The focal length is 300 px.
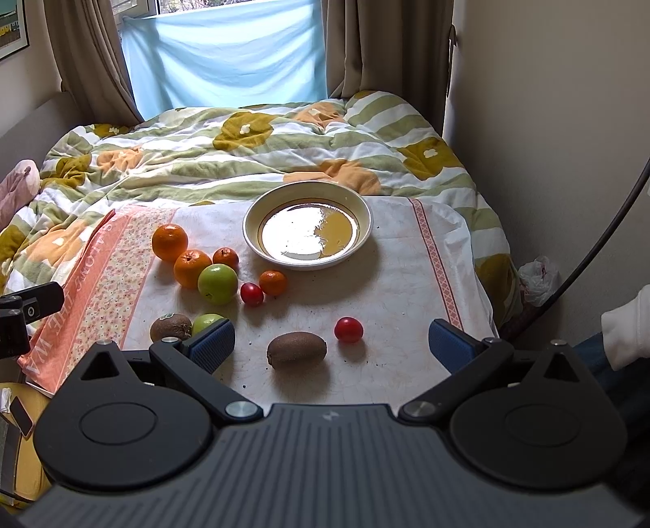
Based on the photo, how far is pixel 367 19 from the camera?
3.302ft

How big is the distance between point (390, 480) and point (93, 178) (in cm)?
138.5

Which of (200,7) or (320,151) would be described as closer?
(320,151)

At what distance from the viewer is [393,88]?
50.35 inches

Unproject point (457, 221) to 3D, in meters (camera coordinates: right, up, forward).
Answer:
(0.216, 0.046, 0.476)

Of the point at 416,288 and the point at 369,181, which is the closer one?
the point at 416,288

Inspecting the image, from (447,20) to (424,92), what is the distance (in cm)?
42.5

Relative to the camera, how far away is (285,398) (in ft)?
1.009

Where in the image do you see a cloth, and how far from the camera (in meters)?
(406,293), 0.407 meters

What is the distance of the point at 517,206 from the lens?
91.2cm

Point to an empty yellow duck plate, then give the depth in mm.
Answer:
[368,228], 450 mm

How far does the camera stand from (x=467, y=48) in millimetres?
1026

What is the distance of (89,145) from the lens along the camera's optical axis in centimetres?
107.6

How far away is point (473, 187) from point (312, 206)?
0.535 meters

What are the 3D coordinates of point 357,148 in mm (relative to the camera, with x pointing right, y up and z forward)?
(98, 340, 977)

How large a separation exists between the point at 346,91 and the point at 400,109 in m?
0.334

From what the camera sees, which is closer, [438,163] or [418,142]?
[438,163]

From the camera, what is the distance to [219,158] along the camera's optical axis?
997 mm

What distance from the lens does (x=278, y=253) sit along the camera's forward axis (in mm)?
452

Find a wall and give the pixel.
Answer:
(549, 122)

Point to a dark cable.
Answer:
(607, 238)
